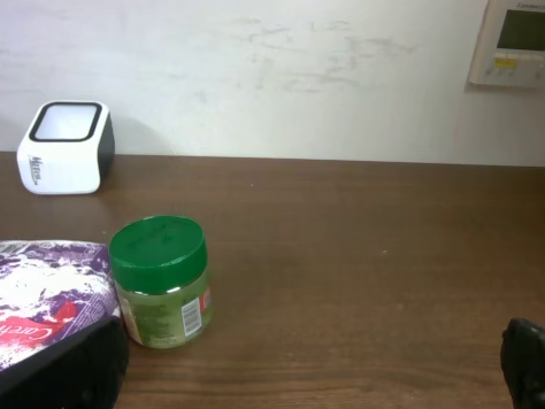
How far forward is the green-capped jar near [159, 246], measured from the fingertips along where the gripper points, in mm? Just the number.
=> 155
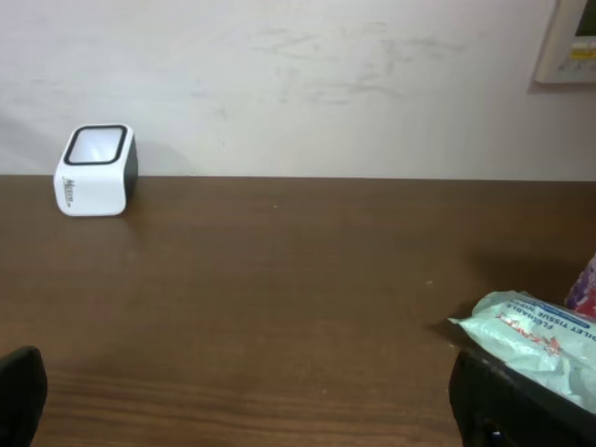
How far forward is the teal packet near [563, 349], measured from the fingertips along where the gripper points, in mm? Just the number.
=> 147
